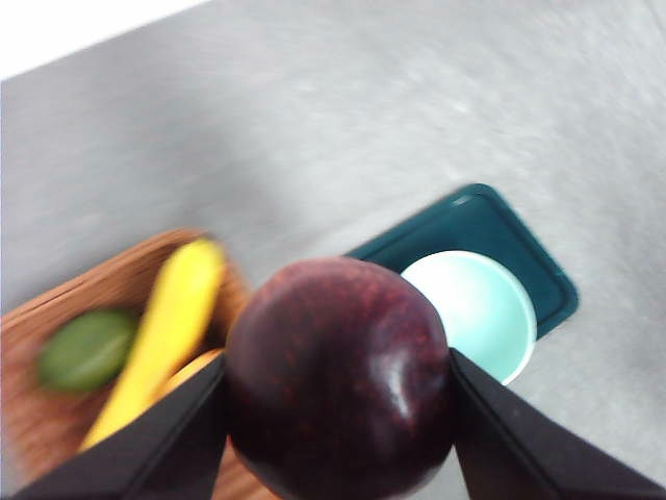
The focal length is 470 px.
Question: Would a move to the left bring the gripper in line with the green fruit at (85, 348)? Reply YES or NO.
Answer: YES

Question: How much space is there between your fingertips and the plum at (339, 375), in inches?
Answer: around 1.3 inches

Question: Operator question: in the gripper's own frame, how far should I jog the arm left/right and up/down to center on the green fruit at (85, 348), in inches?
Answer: left: 7.7 inches, down: 5.0 inches

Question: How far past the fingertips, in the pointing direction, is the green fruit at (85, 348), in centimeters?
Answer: around 20.9 centimeters

